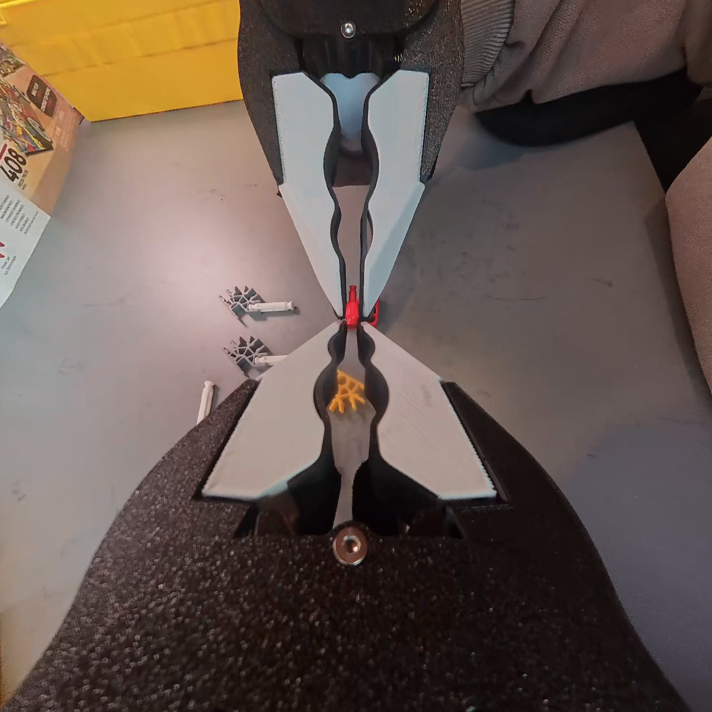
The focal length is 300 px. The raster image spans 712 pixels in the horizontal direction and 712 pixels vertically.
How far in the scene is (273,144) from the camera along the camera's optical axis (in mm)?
128

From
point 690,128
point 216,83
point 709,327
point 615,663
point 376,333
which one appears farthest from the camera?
point 216,83

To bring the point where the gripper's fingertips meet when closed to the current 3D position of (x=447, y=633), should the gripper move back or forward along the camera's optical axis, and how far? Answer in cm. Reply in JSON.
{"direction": "back", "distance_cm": 11.0}

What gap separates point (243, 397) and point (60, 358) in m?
0.246

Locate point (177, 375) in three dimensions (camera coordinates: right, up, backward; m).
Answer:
(-0.126, -0.014, -0.211)

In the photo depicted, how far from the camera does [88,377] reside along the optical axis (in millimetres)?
223

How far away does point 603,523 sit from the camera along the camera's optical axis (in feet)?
0.457

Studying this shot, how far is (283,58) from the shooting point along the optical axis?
0.122m

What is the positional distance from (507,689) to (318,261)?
0.458ft

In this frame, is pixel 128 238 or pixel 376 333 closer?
pixel 376 333

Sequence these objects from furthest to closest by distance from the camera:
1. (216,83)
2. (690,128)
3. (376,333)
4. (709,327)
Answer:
(216,83)
(690,128)
(709,327)
(376,333)

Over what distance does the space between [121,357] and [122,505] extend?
0.106 meters

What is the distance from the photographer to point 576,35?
0.625 feet

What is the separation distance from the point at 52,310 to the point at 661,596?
0.435m

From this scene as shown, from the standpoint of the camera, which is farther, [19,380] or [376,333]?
[19,380]

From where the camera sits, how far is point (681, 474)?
0.141 metres

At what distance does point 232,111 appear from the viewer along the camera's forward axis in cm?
33.1

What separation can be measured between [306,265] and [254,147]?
168mm

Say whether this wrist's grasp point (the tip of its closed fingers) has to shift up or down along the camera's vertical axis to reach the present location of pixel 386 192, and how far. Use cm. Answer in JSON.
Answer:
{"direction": "up", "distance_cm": 5.7}

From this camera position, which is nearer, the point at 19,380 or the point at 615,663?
the point at 615,663

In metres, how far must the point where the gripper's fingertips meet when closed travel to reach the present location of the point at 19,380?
0.276

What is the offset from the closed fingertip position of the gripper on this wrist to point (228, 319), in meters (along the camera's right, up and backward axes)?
(-0.095, 0.013, -0.070)

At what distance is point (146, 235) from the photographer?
27.4 cm

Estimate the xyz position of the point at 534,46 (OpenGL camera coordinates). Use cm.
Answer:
(11.8, 20.5, -19.8)

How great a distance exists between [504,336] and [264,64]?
6.98 inches

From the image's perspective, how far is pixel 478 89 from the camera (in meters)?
0.218

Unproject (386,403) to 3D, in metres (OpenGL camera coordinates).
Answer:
(0.009, -0.014, -0.089)
